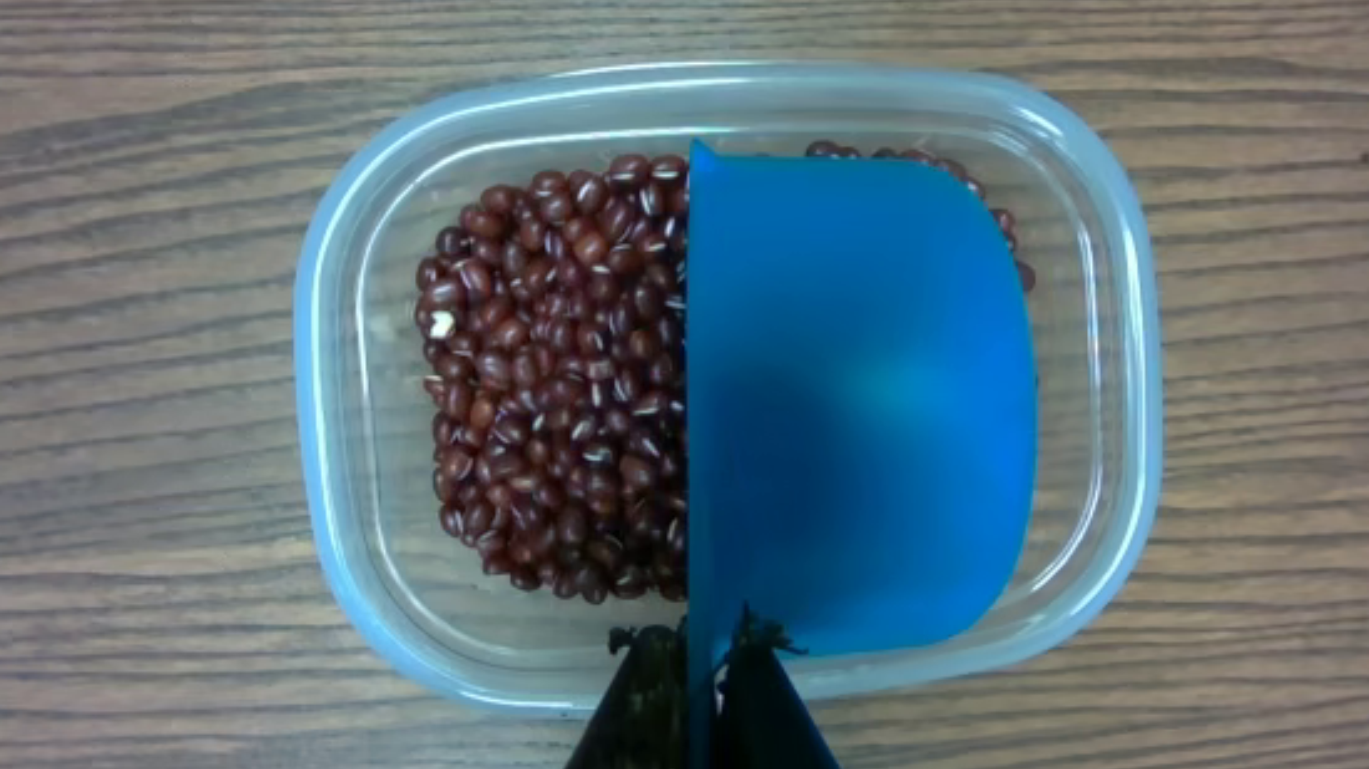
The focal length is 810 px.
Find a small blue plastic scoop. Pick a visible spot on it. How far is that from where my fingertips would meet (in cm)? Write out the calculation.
Where the fingertips would meet: pixel (721, 673), depth ≈ 9.5 cm
Small blue plastic scoop: pixel (864, 421), depth ≈ 10.7 cm
Ahead = object depth - fingertip depth = 10.7 - 9.5 = 1.2 cm
Right of the fingertips ≈ 1.9 cm
Down from the fingertips ≈ -2.9 cm
Distance = √(ahead² + right² + down²) = √(1.2² + 1.9² + (-2.9)²) = 3.7 cm
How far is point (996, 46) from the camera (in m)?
0.224
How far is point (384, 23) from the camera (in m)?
0.208
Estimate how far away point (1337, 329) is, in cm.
23.8
